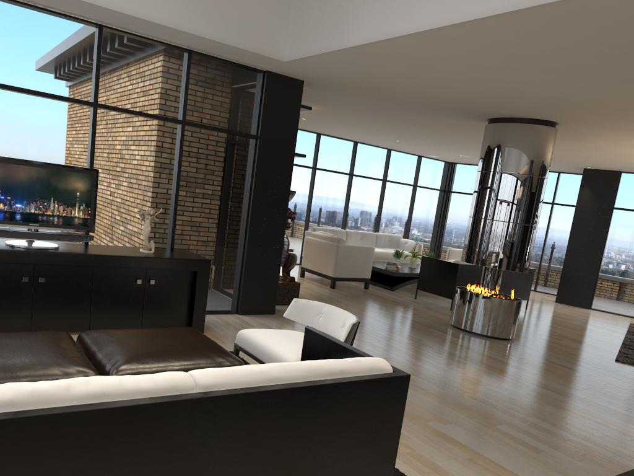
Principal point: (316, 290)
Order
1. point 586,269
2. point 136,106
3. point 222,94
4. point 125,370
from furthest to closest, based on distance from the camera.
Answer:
point 586,269 → point 222,94 → point 136,106 → point 125,370

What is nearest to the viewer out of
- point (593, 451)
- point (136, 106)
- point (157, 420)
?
point (157, 420)

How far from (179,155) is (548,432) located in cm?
427

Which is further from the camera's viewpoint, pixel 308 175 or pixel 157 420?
pixel 308 175

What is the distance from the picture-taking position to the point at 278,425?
2.12 m

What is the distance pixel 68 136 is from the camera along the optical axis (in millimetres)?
5055

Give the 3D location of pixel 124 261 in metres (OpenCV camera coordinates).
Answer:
(-1.69, -0.26, 4.81)

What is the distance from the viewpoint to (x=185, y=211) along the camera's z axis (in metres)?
5.85

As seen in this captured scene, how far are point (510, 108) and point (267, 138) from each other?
8.99 feet

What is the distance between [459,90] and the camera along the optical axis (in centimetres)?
560

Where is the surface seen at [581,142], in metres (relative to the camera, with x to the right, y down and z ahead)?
(3.76, -2.10, 7.77)

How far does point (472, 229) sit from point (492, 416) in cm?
343

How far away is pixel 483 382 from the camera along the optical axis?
508 centimetres

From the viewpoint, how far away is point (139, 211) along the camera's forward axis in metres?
5.08

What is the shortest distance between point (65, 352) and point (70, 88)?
310cm

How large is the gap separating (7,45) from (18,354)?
10.5 ft

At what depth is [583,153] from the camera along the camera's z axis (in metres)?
8.84

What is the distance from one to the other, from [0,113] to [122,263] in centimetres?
165

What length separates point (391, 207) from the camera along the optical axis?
42.0 ft

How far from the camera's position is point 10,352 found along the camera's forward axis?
2.83 m

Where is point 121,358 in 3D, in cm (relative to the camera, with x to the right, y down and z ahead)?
(-108, 37, 301)

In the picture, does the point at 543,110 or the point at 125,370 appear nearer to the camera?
the point at 125,370

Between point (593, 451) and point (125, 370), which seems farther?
point (593, 451)
